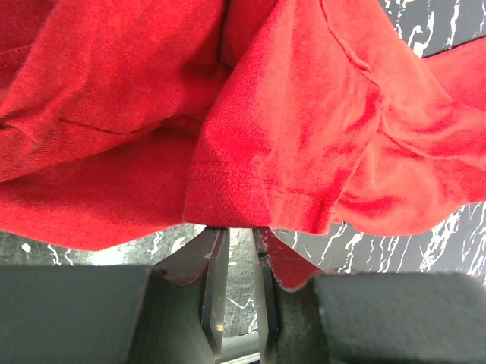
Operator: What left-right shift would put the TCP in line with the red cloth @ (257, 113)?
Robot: right by 8 mm
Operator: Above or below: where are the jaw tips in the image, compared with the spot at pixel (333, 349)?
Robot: above
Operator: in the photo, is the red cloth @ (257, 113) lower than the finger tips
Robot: no
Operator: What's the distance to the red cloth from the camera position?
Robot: 134 mm
